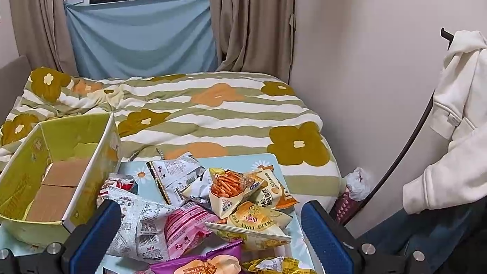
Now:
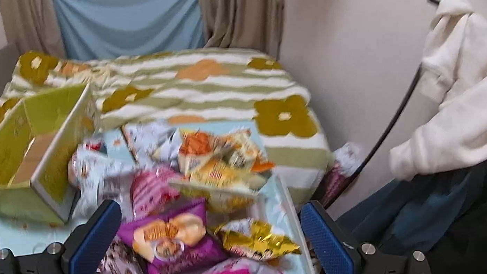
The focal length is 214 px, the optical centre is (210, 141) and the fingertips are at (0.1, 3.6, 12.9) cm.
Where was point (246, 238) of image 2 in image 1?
out of view
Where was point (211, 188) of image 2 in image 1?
[248, 232]
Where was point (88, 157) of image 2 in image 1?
[121, 196]
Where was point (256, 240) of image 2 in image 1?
out of view
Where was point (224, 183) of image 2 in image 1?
[260, 227]
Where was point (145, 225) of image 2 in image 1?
[184, 265]
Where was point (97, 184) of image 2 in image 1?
[135, 226]
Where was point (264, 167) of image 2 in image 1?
[289, 203]
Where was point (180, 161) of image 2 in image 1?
[212, 201]
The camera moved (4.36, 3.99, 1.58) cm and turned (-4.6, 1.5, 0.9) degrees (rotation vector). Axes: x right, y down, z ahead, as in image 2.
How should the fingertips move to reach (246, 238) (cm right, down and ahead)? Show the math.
Match in image 1: out of view, so can't triangulate
Depth ≈ 23.7 cm
Right of the camera ≈ 4.4 cm
Down from the camera ≈ 11.7 cm
From the fingertips = (right, down, depth) - fingertips = (4.4, 11.7, 23.7) - (0.1, 3.6, 12.9) = (4.3, 8.1, 10.8) cm
Between the fingers? no
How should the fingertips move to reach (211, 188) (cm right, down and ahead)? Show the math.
Match in image 1: (248, 232)
Lens distortion: too large to triangulate
Depth ≈ 25.7 cm
Right of the camera = (x - centre x) * depth / focal length = (211 - 210) * 25.7 / 214 = 0.1 cm
Down from the camera = (y - centre y) * depth / focal length = (188 - 141) * 25.7 / 214 = 5.6 cm
From the fingertips = (right, down, depth) - fingertips = (0.1, 5.6, 25.7) - (0.1, 3.6, 12.9) = (0.0, 2.0, 12.8) cm
Between the fingers? no
